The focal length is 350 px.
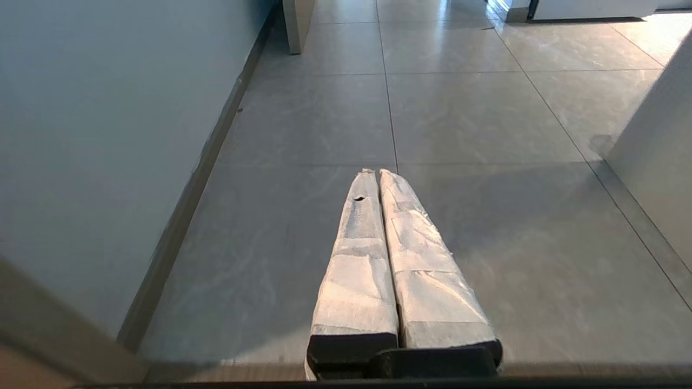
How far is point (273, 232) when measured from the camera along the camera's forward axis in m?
0.973

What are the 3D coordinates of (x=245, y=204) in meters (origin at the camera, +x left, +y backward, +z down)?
(0.297, -1.053, 0.010)

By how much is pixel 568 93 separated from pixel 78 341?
1.729 metres

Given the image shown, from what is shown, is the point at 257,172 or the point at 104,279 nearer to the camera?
the point at 104,279

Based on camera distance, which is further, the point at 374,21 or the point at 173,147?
the point at 374,21

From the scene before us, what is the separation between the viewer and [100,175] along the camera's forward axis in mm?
671

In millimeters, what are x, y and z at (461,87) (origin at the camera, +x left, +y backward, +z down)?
(-499, -1485, -484)

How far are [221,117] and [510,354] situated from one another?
114.5cm

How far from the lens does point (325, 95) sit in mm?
1475

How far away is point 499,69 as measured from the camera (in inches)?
62.41

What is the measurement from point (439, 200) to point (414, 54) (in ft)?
3.280

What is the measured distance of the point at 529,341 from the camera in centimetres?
74.5

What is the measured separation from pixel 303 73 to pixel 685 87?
1.316 metres

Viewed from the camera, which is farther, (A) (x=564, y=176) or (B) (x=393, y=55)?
(B) (x=393, y=55)

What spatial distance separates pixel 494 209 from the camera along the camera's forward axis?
3.304 ft

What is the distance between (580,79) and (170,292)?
68.62 inches

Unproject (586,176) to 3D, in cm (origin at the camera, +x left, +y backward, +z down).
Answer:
(-75.6, -108.5, -7.6)

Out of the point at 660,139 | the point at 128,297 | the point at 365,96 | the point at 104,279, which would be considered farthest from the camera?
the point at 365,96

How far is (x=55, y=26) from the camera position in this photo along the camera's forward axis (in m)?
0.568

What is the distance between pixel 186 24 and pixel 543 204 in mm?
1158

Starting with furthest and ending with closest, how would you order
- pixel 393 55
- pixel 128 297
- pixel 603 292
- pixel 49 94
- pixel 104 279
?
pixel 393 55, pixel 603 292, pixel 128 297, pixel 104 279, pixel 49 94

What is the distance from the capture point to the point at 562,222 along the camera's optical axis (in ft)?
3.164

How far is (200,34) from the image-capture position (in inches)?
43.44
